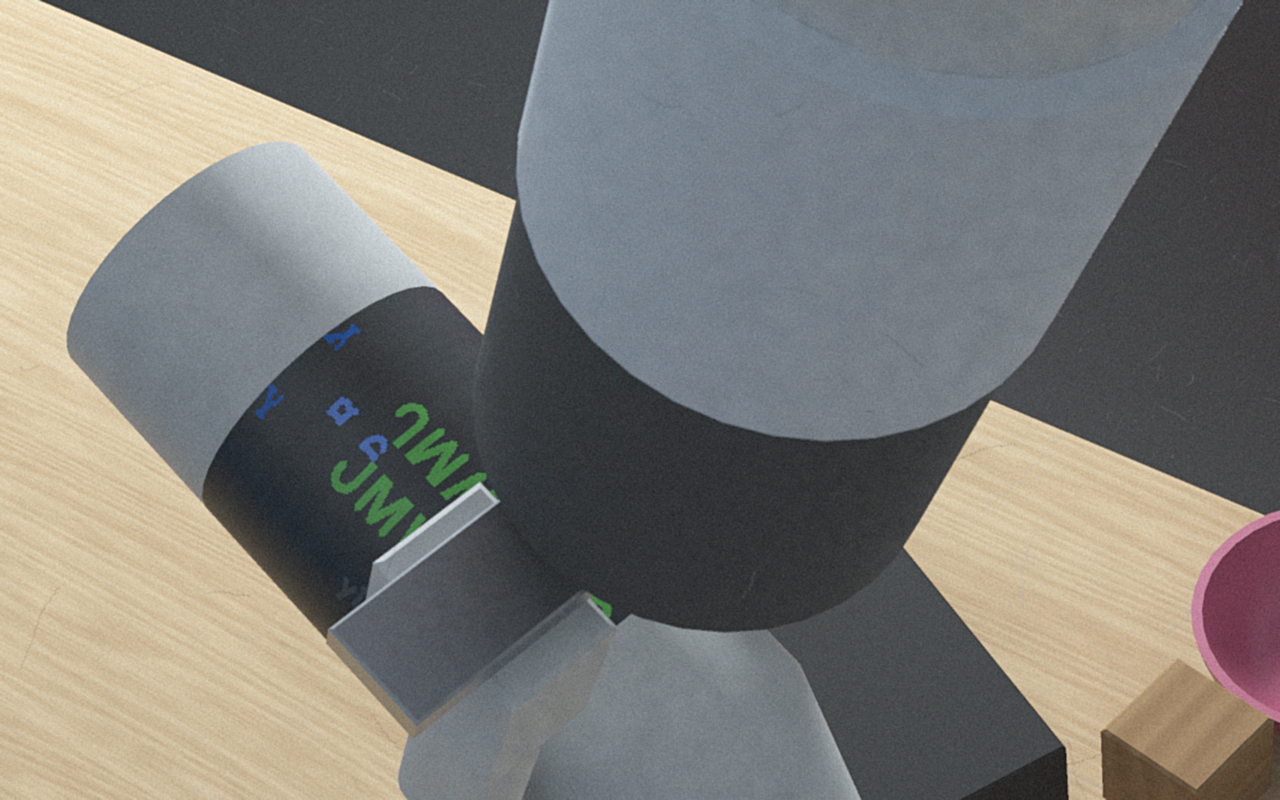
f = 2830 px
The distance from pixel <1020, 734> to the cube at <1187, 743> is 46 millimetres.
The vector from pixel <497, 47> to pixel <779, 76> has a length of 1852 millimetres.
Pixel <1020, 734> has a depth from the camera of 777 millimetres.
Pixel <497, 47> sits 2121 millimetres from the camera.
The cube at <1187, 743> has a depth from the camera of 760 millimetres.
From the viewpoint of this photo, pixel <779, 76> is 287 millimetres away.
Pixel <418, 498> appears at a camera distance of 497 millimetres.
